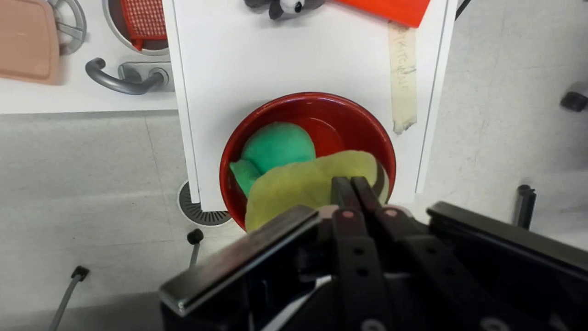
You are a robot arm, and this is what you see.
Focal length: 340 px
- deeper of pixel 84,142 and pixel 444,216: pixel 84,142
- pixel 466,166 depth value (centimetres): 133
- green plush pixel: 278,145
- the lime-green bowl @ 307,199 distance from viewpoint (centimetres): Can't see any lime-green bowl.
